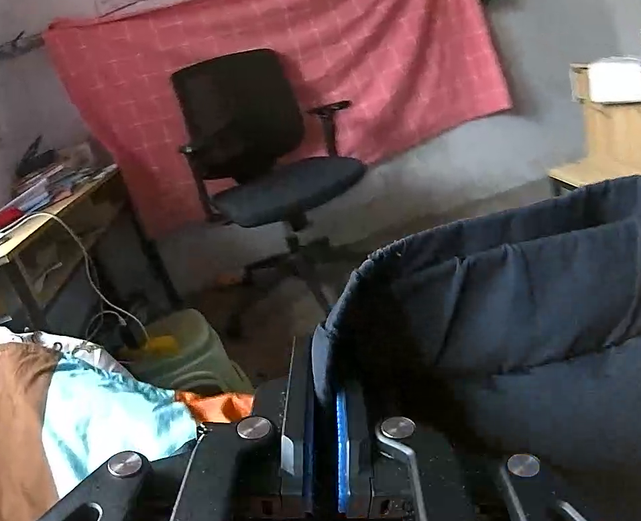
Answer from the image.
Operator: Give the pixel coordinates of the cluttered desk. It may not be in the frame, in which case answer not visible.
Robot: 27,231
Operator: Find a black office chair and give the pixel. It may not be in the frame, in which case answer not visible.
Robot: 261,164
Operator: Let me know the depth of the spot at pixel 410,84. Round it.
Robot: 6 ft
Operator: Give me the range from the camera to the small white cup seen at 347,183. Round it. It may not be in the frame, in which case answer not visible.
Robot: not visible
Operator: How far back from the lens is the spot at pixel 470,135? Round it.
Robot: 6 ft
Operator: From this vantage point, how far off is the pink wall cloth seen at 288,50? Round it. It may not be in the frame, in which case answer not visible.
Robot: 5 ft
